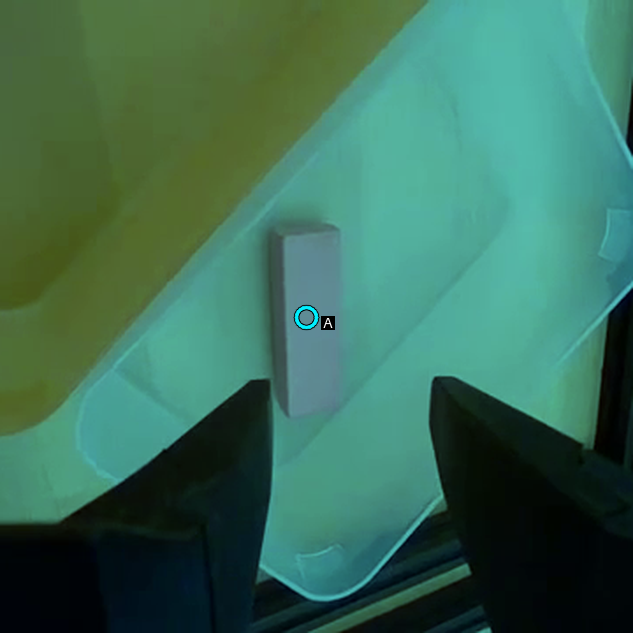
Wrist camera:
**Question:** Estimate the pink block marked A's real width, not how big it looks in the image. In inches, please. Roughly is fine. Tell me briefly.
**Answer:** Something like 1 inch.

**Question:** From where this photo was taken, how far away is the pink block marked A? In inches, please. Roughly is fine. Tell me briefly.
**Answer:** 9 inches, roughly.

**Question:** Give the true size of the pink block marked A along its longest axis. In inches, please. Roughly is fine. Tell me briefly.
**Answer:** Around 3 inches long.

